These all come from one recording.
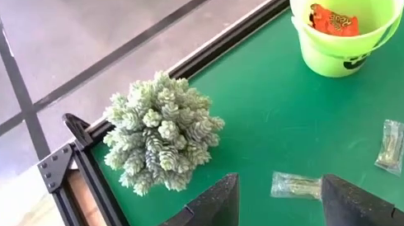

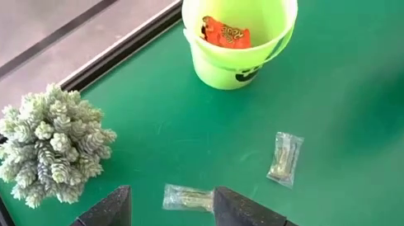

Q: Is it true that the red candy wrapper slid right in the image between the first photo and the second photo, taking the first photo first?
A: No
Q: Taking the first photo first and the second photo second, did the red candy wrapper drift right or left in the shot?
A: Left
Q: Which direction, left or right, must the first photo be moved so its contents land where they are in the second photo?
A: Left
